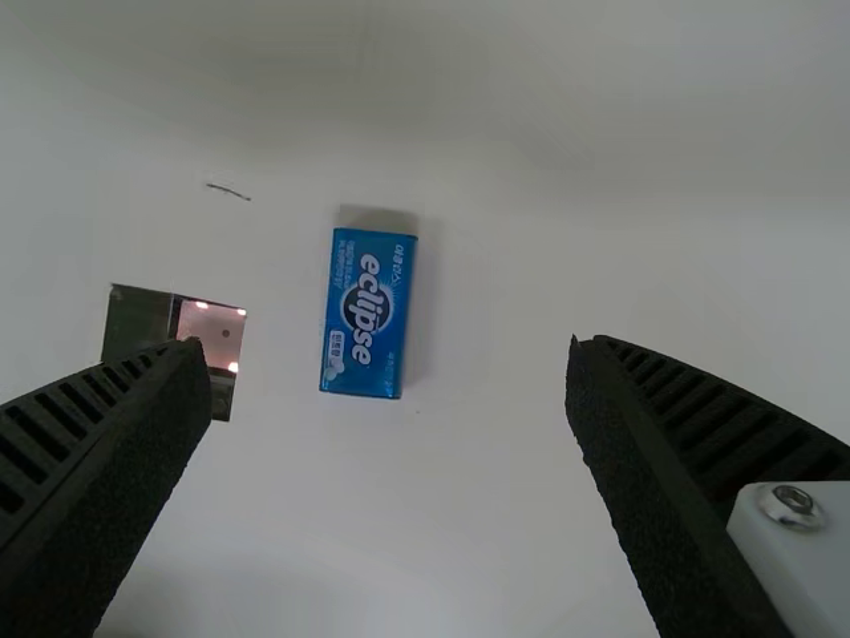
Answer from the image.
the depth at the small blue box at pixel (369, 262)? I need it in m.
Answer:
0.238 m
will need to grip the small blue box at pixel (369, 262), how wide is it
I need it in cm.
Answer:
3.7 cm
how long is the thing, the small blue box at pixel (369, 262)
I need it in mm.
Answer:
75 mm
